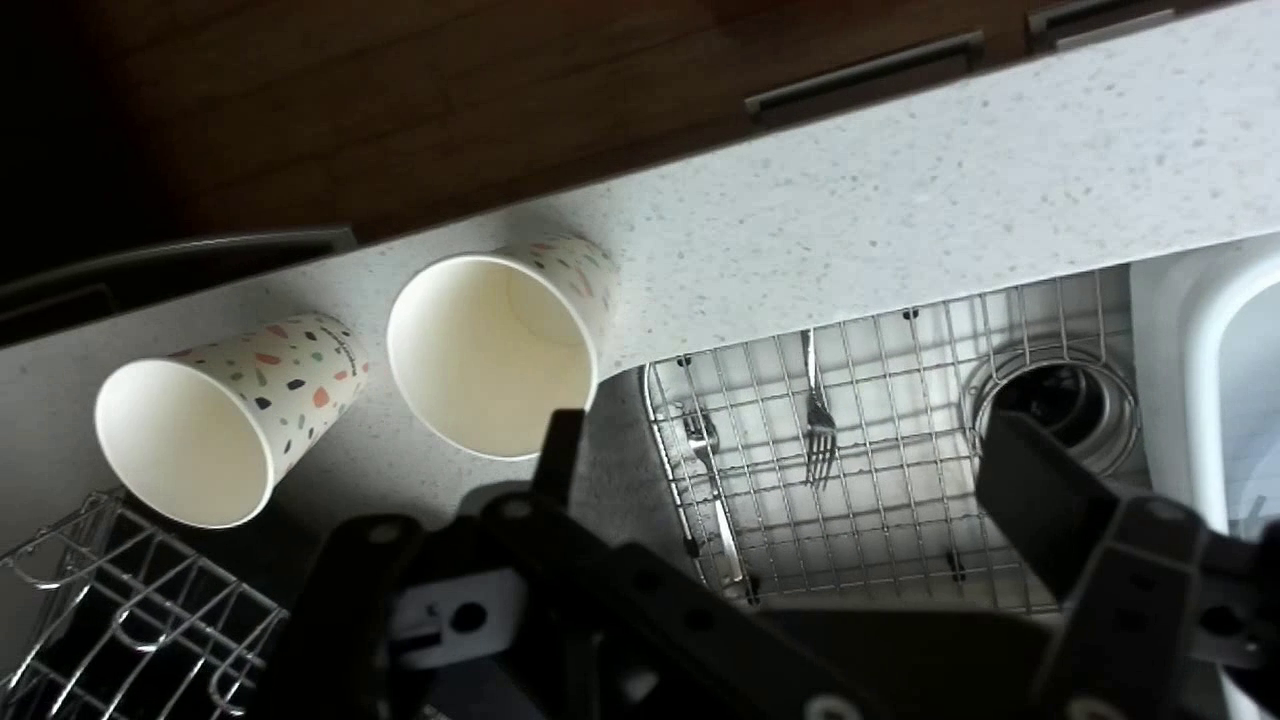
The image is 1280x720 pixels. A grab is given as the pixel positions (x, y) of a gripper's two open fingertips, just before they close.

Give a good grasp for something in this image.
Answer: [[228, 329], [290, 496]]

